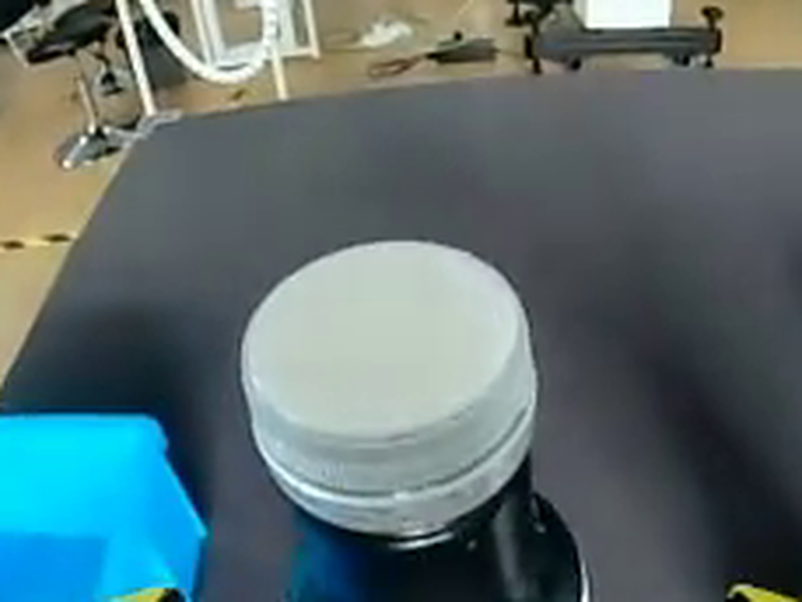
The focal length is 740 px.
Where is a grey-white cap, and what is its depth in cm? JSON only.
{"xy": [383, 362], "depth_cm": 9.1}
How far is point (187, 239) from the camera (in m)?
0.459
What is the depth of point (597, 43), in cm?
224.0
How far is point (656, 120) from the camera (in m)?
0.547
